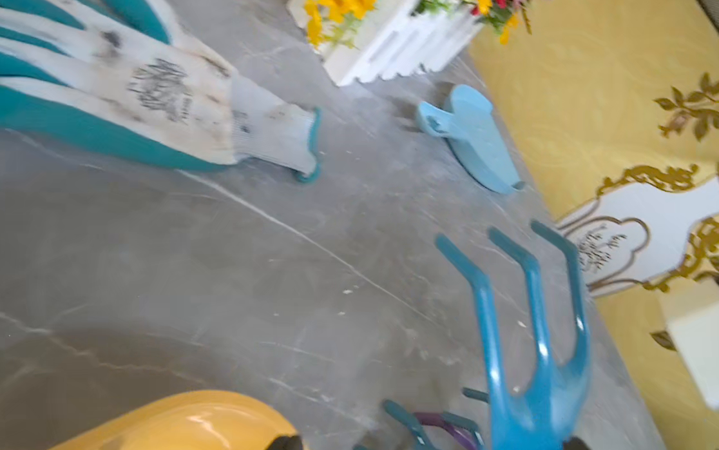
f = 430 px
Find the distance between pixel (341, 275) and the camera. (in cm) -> 32.7 centimeters
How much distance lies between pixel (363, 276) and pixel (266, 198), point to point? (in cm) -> 9.0 centimeters
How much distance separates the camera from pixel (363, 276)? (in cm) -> 33.9 centimeters
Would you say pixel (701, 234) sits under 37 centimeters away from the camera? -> no
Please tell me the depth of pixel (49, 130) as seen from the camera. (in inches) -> 9.9 inches
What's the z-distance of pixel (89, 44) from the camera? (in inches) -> 10.8 inches
